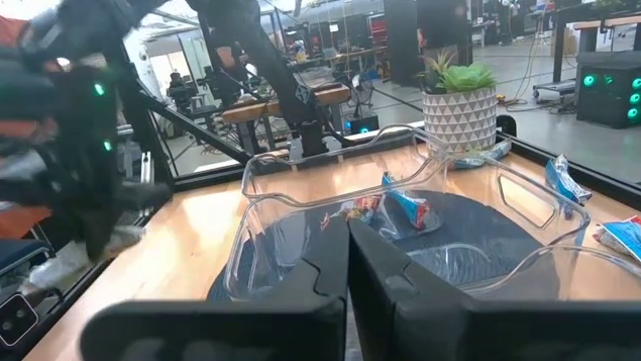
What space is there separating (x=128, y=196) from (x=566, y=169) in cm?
55.9

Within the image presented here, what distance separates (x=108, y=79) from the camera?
0.339 metres

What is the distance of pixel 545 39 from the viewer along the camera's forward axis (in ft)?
12.815

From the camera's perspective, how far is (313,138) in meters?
0.745

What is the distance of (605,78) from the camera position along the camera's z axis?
9.848ft

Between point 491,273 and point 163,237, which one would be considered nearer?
point 491,273

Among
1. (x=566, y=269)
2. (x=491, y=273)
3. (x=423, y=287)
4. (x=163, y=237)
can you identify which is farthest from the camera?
(x=163, y=237)

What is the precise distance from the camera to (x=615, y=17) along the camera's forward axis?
323.4 cm

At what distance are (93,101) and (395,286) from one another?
0.372 m

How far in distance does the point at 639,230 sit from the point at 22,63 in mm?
593

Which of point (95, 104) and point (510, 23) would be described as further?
point (510, 23)

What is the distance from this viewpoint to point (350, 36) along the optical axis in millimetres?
3865

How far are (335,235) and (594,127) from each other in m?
3.870

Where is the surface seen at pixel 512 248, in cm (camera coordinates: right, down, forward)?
(21.2, 7.4, 35.9)

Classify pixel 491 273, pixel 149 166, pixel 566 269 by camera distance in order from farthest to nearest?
pixel 149 166 → pixel 491 273 → pixel 566 269

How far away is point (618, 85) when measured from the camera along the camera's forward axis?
290.5 cm

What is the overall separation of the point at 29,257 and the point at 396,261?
7.059ft

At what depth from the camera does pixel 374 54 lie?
13.027 feet

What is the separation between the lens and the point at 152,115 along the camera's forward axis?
69.0cm

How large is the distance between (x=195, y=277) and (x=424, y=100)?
508 mm

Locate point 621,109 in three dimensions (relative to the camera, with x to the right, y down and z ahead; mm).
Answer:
(2692, -632, 2909)

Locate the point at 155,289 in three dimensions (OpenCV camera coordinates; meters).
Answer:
(-0.212, 0.141, 0.419)

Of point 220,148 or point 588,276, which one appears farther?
point 220,148
